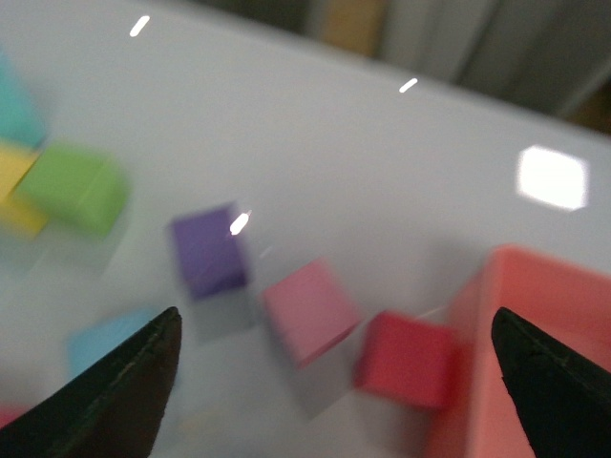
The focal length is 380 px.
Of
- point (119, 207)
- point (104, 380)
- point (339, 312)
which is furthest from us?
point (119, 207)

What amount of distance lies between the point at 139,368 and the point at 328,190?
33.8 cm

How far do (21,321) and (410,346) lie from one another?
0.321m

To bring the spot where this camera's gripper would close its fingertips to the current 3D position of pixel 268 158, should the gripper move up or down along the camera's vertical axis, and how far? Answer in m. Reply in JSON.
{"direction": "up", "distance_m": 0.104}

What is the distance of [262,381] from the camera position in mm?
318

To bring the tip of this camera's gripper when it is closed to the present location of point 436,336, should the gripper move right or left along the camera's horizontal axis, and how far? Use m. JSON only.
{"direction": "right", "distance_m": 0.091}

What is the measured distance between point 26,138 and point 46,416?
1.306 feet

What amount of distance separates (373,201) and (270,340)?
0.580 ft

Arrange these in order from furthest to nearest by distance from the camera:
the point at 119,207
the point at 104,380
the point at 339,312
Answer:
the point at 119,207
the point at 339,312
the point at 104,380

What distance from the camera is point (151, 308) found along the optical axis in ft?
1.089

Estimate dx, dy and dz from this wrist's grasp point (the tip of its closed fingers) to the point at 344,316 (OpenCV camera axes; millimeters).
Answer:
(21, 39, 184)

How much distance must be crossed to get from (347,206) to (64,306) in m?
0.276

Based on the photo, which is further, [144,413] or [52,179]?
[52,179]

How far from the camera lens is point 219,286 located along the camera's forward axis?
1.032 feet

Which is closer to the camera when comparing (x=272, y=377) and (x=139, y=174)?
(x=272, y=377)

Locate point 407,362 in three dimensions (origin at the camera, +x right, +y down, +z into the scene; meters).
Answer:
(0.074, 0.094, 0.277)

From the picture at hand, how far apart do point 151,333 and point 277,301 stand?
204mm

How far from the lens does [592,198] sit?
0.429 metres

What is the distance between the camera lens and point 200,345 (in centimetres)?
32.4

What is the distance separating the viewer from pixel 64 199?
30.2 cm

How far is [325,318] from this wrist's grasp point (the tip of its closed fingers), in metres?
0.187

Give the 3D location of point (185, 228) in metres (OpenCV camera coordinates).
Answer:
(-0.095, -0.004, 0.302)

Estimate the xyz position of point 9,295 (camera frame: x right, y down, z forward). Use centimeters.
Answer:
(-25.7, 5.4, 32.6)

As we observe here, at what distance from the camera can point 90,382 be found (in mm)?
70

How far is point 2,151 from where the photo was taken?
1.012ft

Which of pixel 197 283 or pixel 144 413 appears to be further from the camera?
pixel 197 283

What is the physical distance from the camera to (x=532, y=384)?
8.4 centimetres
